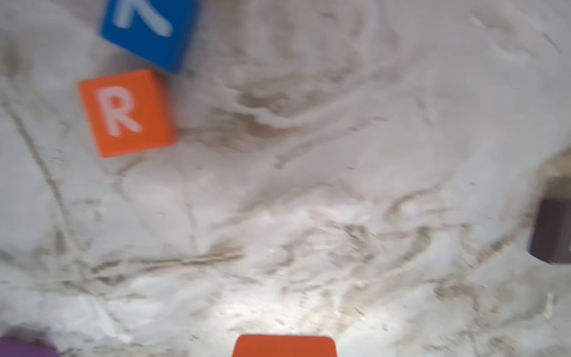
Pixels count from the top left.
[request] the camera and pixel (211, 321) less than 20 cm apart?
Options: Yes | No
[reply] Yes
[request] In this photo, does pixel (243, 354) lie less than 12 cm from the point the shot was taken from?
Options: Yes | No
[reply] Yes
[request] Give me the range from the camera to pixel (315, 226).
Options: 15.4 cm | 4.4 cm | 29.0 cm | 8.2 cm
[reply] 15.4 cm
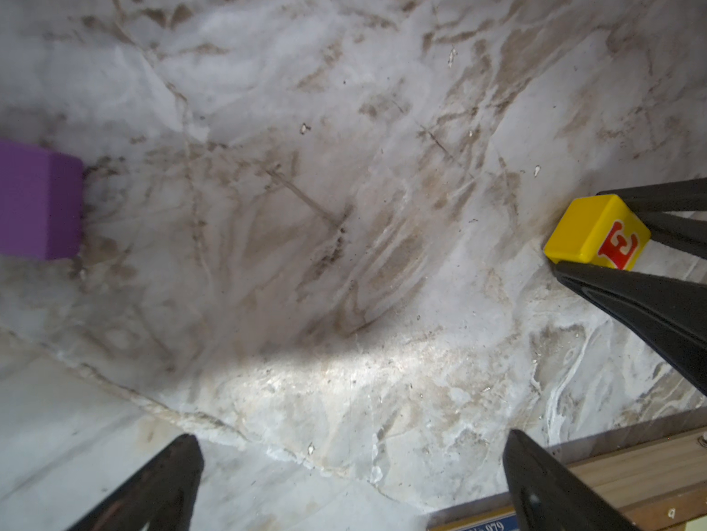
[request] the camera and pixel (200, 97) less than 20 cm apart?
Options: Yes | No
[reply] Yes
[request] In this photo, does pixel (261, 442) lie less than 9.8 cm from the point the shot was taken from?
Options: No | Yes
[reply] No
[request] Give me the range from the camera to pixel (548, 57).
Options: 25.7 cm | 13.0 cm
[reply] 13.0 cm
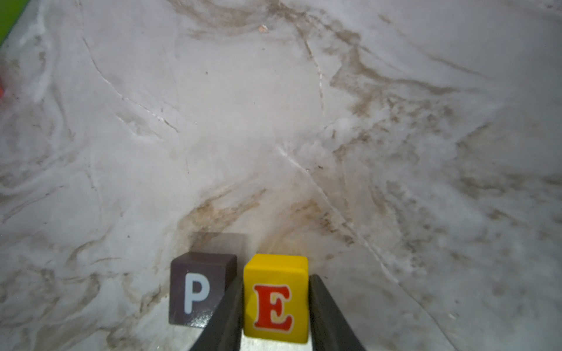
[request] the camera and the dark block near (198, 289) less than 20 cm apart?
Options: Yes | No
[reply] Yes
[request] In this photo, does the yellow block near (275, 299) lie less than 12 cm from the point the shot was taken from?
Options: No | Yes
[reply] Yes
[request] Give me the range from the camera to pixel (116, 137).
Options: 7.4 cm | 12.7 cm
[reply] 12.7 cm
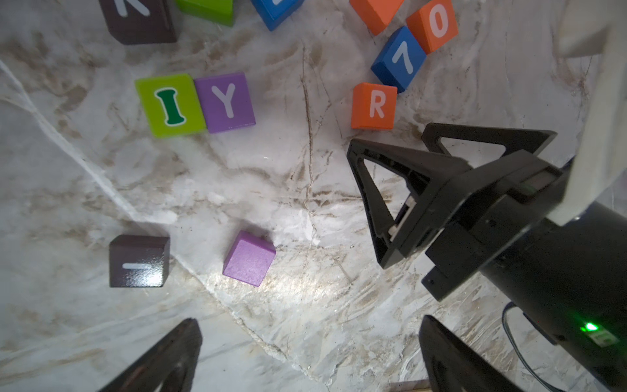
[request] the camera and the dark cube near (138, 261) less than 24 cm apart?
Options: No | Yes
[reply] Yes
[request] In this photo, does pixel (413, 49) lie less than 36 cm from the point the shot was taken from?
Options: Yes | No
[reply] Yes
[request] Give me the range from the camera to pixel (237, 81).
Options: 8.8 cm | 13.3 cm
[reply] 13.3 cm
